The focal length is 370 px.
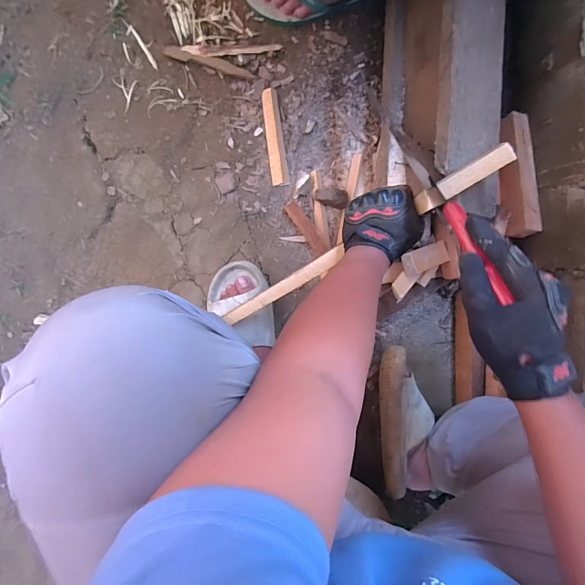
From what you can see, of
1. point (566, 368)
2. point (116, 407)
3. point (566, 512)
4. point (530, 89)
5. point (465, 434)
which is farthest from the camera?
point (530, 89)

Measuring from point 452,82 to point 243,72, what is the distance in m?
0.386

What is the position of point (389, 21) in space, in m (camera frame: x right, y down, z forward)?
(0.177, -0.489, 0.650)

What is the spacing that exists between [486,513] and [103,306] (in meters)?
0.465

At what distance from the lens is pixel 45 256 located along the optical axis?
693mm

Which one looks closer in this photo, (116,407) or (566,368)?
(116,407)

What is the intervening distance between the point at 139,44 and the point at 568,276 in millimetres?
874

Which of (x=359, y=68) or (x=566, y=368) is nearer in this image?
(x=566, y=368)

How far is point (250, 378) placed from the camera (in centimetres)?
29.6

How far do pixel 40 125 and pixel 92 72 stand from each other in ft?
0.441

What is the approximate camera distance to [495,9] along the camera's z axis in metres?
0.549

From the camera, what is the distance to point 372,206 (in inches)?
19.50

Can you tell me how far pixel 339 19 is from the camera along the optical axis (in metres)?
0.705

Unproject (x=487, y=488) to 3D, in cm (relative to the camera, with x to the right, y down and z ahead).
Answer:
(24.6, 24.7, 44.8)

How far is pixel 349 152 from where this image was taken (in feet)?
2.421

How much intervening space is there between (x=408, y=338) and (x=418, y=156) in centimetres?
36.7

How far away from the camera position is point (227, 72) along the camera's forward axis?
0.697 m

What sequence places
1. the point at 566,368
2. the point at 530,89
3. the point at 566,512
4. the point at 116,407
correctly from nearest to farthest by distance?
the point at 116,407 < the point at 566,512 < the point at 566,368 < the point at 530,89

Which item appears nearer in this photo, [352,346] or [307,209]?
[352,346]

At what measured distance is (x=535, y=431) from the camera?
12.73 inches

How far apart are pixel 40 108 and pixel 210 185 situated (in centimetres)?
32.4

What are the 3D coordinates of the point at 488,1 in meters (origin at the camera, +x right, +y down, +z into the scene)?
(0.303, -0.447, 0.543)

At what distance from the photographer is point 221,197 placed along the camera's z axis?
71.3 cm
